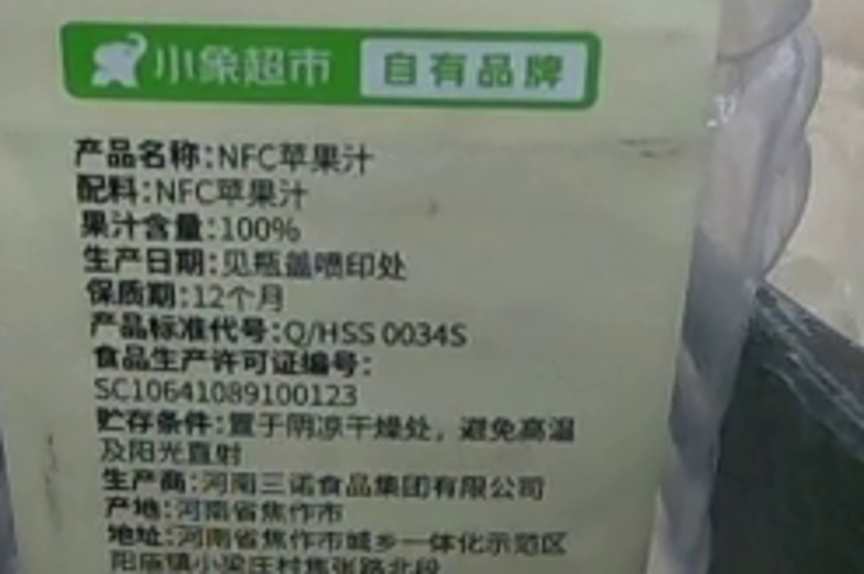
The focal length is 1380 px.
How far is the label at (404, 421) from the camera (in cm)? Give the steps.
Real span ≈ 4.7 cm
Endpoints: (1, 421), (666, 421)
Span in the image = 666 − 1 = 665 px
Distance from the camera = focal length × real span / span in the image = 1380 × 4.7 / 665 = 9.8 cm
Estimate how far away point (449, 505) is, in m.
0.099
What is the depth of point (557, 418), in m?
0.096
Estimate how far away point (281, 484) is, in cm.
9.9
